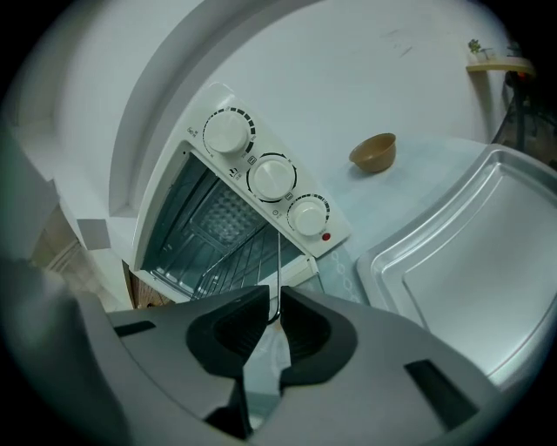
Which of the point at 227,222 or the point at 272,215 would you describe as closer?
the point at 272,215

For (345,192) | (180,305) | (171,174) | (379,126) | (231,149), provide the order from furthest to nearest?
(379,126), (345,192), (171,174), (231,149), (180,305)

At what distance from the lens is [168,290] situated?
24.6 centimetres

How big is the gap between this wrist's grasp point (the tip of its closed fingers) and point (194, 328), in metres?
0.074

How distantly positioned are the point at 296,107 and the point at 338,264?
18.83 inches

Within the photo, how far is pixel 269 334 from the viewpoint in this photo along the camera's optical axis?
0.565ft

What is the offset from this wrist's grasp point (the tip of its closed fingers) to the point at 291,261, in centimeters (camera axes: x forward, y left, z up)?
(10.5, -2.9, -1.6)

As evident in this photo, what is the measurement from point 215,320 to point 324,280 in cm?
17.0

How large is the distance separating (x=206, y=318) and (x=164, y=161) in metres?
0.163

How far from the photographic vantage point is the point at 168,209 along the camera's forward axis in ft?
0.617

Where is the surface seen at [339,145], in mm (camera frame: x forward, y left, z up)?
(411, -220, 269)

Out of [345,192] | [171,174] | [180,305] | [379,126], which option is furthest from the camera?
[379,126]

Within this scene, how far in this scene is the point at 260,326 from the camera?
0.085 metres

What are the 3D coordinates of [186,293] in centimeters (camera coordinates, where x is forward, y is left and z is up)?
(27.6, 24.1, -19.0)

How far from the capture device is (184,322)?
40 mm

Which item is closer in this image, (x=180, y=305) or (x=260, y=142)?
(x=180, y=305)

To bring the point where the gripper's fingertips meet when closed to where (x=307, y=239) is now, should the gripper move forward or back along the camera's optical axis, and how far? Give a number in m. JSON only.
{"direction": "forward", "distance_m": 0.066}

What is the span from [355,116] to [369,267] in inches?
19.92

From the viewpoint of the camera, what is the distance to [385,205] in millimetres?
183

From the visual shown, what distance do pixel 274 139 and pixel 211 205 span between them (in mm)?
347

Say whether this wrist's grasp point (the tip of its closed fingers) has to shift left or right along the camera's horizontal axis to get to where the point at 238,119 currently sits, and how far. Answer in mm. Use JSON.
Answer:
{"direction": "left", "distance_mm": 29}

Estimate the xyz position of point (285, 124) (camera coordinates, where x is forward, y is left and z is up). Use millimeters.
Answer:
(389, -21, 328)

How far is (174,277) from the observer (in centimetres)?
27.4

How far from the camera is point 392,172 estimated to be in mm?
208

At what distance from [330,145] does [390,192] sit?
314 mm

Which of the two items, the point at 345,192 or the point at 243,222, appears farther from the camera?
the point at 243,222

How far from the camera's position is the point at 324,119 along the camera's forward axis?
0.371 m
